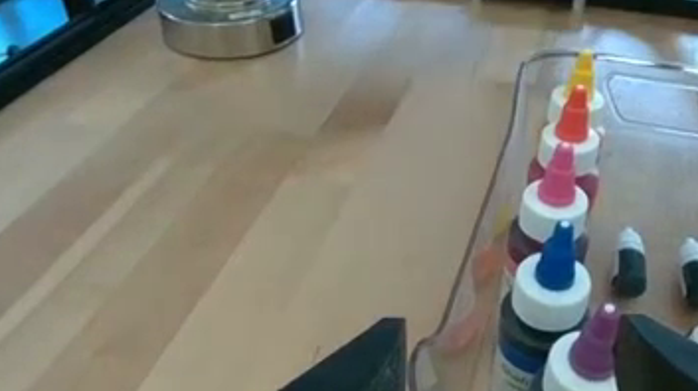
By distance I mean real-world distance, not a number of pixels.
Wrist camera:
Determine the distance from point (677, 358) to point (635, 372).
0.013 metres
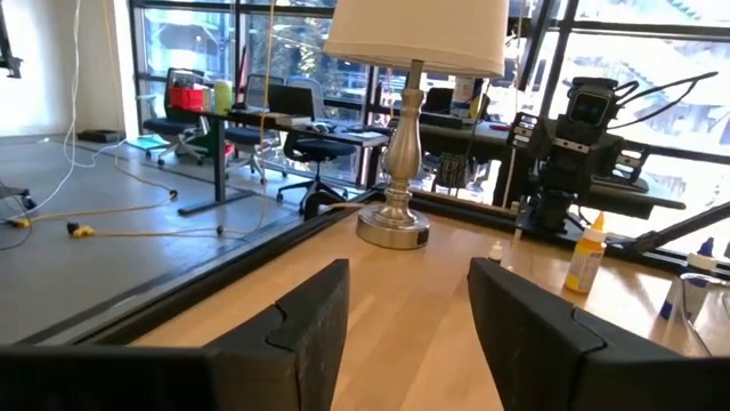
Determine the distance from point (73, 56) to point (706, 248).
5.806 metres
